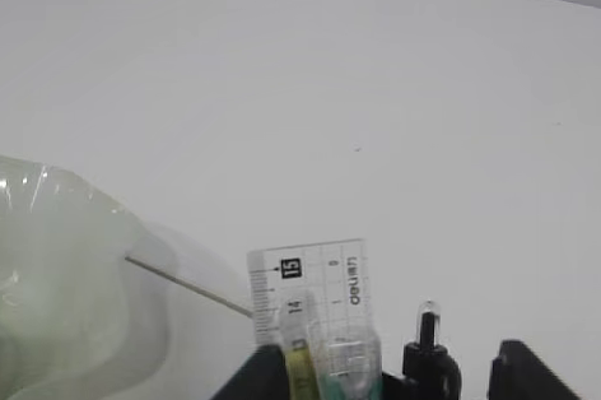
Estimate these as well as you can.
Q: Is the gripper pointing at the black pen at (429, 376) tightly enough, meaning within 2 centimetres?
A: No.
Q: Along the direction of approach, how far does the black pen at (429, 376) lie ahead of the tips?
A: 3.5 centimetres.
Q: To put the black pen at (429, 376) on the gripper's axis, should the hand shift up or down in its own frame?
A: Down.
